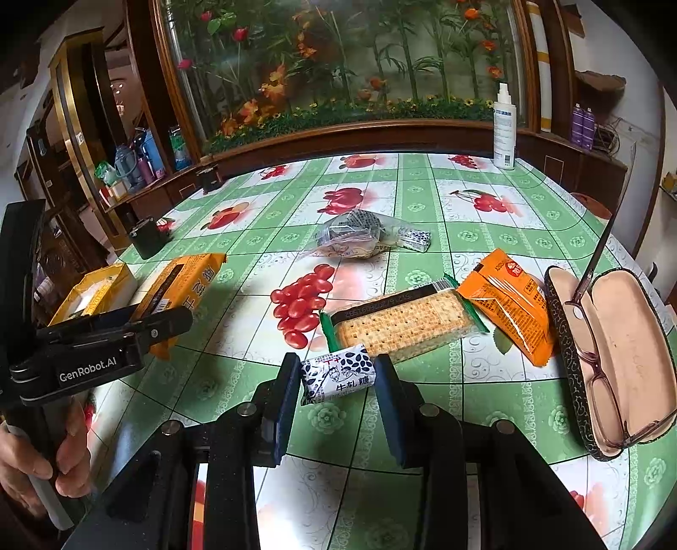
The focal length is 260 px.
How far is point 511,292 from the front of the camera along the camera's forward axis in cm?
15.8

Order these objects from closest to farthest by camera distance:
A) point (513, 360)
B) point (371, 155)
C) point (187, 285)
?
point (513, 360), point (187, 285), point (371, 155)

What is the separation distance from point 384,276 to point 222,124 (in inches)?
57.05

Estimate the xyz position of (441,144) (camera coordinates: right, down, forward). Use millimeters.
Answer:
(484, -671, 970)

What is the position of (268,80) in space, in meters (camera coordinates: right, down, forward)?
(-0.315, -1.018, 0.912)

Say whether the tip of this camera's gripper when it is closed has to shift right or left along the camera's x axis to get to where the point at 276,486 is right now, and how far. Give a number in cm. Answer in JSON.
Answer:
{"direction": "left", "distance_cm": 3.5}

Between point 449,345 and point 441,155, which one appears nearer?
point 449,345

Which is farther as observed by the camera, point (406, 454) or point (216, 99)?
point (216, 99)

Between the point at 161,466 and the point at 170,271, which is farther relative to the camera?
the point at 170,271

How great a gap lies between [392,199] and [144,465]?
1.190ft

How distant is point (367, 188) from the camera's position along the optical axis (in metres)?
0.37

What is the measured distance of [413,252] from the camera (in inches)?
9.62

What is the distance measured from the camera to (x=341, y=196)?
1.201ft

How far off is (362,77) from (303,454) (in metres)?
1.34

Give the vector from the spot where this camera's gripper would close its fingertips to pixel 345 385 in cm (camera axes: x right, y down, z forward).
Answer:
(0.4, 0.6, -1.5)

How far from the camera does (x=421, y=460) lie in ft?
0.20

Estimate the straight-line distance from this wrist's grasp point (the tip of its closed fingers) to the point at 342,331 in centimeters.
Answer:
4.1

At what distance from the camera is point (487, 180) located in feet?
1.14

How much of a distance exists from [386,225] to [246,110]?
127.3 centimetres

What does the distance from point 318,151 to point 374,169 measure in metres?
0.82

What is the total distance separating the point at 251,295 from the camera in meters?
0.24

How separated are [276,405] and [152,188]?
1679mm

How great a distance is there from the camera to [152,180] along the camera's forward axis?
4.197 feet

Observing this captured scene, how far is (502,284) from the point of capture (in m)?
0.16

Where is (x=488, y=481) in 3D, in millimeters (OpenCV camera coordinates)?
(44, 55, 50)

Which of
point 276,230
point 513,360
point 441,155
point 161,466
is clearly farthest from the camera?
point 441,155

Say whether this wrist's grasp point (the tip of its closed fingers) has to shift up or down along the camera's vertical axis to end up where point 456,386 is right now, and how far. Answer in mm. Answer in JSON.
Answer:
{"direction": "down", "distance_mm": 22}
